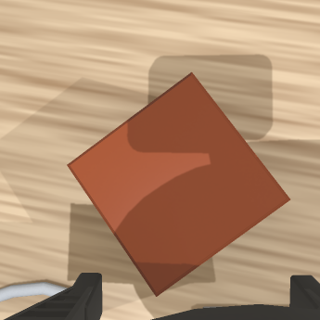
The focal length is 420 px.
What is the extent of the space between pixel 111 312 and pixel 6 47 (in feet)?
0.467

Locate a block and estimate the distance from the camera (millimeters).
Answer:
(176, 184), 142 millimeters

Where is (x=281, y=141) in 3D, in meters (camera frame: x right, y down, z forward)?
(0.056, -0.009, 0.193)

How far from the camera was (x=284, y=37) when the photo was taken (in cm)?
19.8

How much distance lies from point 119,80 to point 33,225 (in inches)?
3.25

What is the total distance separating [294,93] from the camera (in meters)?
0.195

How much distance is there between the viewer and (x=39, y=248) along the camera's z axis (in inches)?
8.02

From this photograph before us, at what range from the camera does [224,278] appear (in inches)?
7.48

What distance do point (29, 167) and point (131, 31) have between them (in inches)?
3.32

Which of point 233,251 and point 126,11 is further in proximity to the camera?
point 126,11

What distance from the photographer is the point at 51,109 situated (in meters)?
0.211

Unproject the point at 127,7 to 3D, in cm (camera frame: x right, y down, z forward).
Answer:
(-1.6, -7.6, 21.1)

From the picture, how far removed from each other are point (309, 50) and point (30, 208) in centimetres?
15.3

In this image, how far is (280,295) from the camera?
0.186m

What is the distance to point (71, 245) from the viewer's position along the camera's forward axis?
0.662ft

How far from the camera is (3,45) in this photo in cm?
21.8
